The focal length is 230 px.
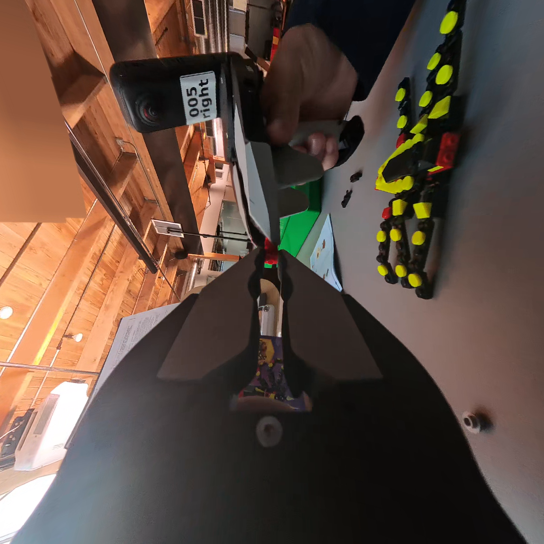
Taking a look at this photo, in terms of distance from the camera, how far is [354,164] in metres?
0.27

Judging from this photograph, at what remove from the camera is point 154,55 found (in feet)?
10.79

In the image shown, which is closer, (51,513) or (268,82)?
(51,513)

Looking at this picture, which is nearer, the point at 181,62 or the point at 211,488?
the point at 211,488

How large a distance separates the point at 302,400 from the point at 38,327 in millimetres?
3905

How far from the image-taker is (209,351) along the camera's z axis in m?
0.07

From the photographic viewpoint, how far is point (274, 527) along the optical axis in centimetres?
3.8

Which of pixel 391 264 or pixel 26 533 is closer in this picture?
pixel 26 533

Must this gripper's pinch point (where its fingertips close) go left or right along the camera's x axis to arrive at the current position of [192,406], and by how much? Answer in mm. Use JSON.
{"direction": "left", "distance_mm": 20}

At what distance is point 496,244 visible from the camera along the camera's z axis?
0.10 meters

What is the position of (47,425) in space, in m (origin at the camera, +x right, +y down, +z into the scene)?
(-2.225, 1.526, 2.261)

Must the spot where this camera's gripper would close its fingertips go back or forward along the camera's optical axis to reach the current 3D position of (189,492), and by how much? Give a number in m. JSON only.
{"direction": "back", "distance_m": 0.111}

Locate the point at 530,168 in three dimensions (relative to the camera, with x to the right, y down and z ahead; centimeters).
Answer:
(10.5, -4.2, 9.3)

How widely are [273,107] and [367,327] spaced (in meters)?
0.16

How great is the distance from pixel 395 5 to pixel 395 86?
1.95 inches

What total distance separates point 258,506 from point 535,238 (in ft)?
0.41

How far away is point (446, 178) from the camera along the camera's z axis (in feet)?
0.43

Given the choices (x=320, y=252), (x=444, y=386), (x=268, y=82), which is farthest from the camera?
(x=320, y=252)

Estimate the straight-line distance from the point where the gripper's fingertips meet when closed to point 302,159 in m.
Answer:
0.07

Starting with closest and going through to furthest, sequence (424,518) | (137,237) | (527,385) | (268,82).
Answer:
(424,518) < (527,385) < (268,82) < (137,237)

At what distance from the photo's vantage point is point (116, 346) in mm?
568

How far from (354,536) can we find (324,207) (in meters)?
0.37

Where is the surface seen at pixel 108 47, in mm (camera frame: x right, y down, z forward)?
(-2137, -2934, 2986)

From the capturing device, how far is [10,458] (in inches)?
88.33

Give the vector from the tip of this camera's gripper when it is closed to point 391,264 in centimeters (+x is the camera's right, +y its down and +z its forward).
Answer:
(9.3, 0.9, 2.4)

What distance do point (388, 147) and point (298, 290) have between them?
18.1 centimetres

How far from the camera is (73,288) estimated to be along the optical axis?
3128mm
